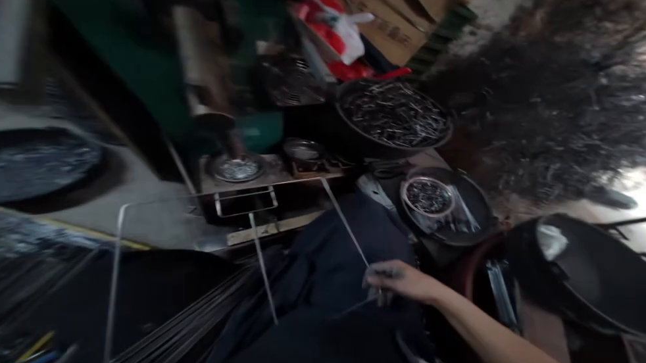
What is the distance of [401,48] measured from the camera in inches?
32.89

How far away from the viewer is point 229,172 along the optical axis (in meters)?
0.861

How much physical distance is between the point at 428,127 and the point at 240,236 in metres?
0.850

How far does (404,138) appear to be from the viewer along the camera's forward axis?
0.641 metres

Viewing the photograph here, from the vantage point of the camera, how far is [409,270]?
0.336m

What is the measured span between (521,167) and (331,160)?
108.9 centimetres

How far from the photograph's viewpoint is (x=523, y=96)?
3.410ft

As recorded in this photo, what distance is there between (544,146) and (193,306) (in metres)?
1.583

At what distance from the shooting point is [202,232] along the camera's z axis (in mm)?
953

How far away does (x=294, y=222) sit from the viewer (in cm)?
85.2

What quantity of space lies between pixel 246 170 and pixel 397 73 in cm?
78.5

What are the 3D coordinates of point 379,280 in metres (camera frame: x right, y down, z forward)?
(0.096, 0.220, 0.346)

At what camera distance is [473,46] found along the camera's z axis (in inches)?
50.04

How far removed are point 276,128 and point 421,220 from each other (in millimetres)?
702

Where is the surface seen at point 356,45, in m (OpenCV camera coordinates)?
(0.098, -0.533, 0.575)

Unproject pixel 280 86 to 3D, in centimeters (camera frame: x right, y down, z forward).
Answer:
(-10.6, -32.3, 54.7)

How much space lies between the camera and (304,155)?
0.910 m
